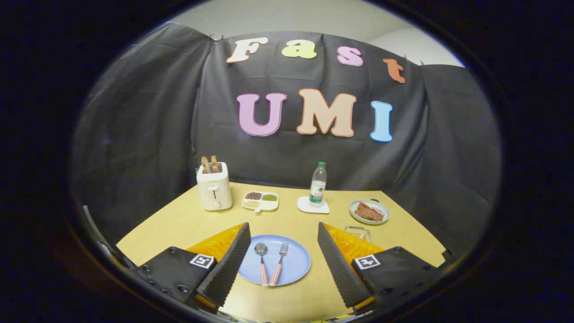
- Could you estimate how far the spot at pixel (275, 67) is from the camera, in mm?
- Roughly 723 mm from the viewpoint.
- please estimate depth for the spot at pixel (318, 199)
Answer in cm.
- It's about 61.8 cm away.
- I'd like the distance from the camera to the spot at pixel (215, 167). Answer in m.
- The camera is 0.548 m from the spot at pixel (215, 167).
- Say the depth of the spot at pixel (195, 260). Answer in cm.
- Roughly 5.7 cm from the viewpoint.
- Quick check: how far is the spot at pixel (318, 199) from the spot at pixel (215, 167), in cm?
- About 46.4 cm, straight-line.
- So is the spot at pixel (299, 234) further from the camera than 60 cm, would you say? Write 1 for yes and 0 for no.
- 0
